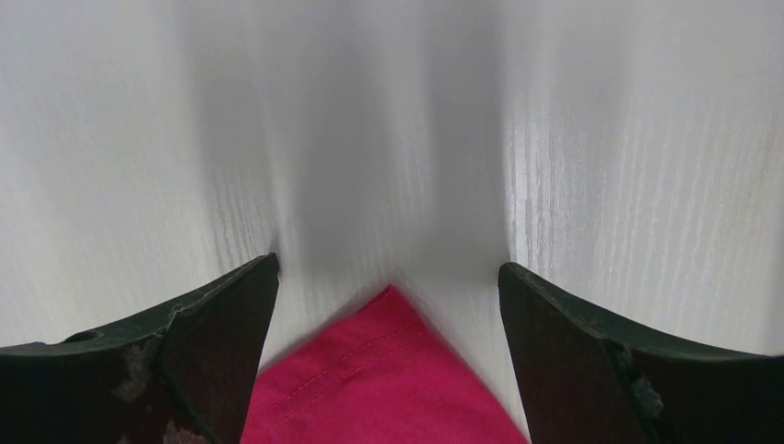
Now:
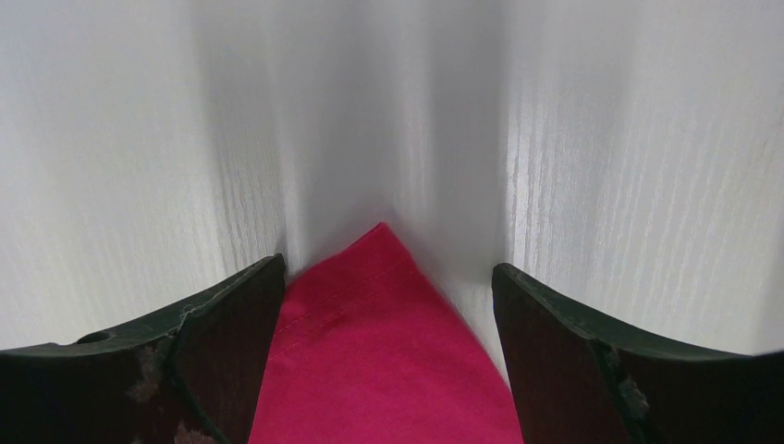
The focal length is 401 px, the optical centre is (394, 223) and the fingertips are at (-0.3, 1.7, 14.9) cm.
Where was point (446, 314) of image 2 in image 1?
[457, 367]
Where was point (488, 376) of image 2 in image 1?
[500, 422]
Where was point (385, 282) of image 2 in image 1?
[397, 341]
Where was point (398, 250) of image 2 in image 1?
[408, 311]
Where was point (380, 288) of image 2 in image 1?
[392, 347]
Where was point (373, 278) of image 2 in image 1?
[384, 338]
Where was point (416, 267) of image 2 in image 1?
[426, 328]
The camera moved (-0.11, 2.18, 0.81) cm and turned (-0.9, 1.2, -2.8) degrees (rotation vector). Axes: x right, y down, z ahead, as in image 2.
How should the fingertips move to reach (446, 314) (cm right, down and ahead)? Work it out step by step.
In image 1: (457, 367)
Lens distortion: small
Corrected for the turn = (457, 367) rotated by (0.9, -1.2, 2.8) degrees = (441, 362)
Disparity in y = 362 − 314 = 48 px
Pixels from centre = 362 − 223 = 139 px
Depth = (focal length × move down − pixels from centre × move ahead) / disparity = (401 × 2.18 − 139 × 0.81) / 48 = (874.18 − 112.59) / 48 = 761.59 / 48 = 15.9 cm
Right of the camera = (x − centre x) × depth / focal length = (446 − 394) × 15.9 / 401 = 2.1 cm
Down from the camera = (y − centre y) × depth / focal length = (314 − 223) × 15.9 / 401 = 3.6 cm
From the fingertips = (right, down, depth) − fingertips = (2.1, 3.6, 15.9) − (-0.3, 1.7, 14.9) = (2.4, 1.9, 1.0) cm
Between the fingers? no
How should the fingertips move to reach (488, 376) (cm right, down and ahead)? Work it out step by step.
In image 1: (500, 422)
Lens distortion: small
Corrected for the turn = (500, 422) rotated by (0.9, -1.2, 2.8) degrees = (481, 418)
Disparity in y = 418 − 376 = 42 px
Pixels from centre = 418 − 223 = 195 px
Depth = (focal length × move down − pixels from centre × move ahead) / disparity = (401 × 2.18 − 195 × 0.81) / 42 = (874.18 − 157.95) / 42 = 716.23 / 42 = 17.1 cm
Right of the camera = (x − centre x) × depth / focal length = (488 − 394) × 17.1 / 401 = 4.0 cm
Down from the camera = (y − centre y) × depth / focal length = (376 − 223) × 17.1 / 401 = 6.5 cm
From the fingertips = (right, down, depth) − fingertips = (4.0, 6.5, 17.1) − (-0.3, 1.7, 14.9) = (4.3, 4.8, 2.2) cm
Between the fingers? no
